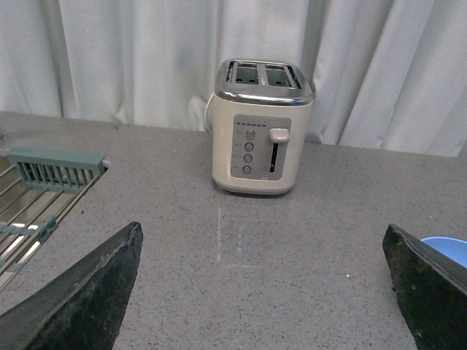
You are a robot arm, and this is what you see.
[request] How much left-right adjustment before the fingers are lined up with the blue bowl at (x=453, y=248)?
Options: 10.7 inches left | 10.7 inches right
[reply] 10.7 inches right
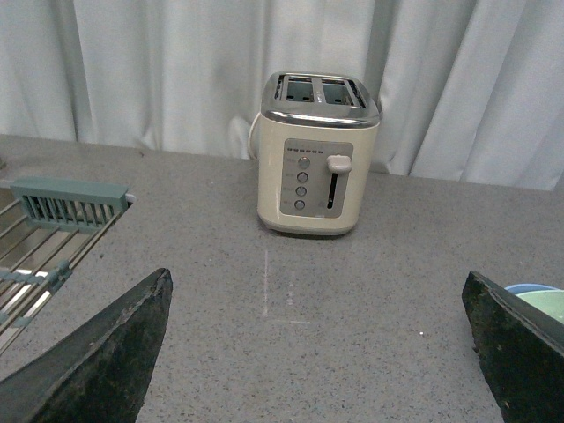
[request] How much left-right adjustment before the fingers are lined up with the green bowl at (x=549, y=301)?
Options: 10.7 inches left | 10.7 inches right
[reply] 10.7 inches right
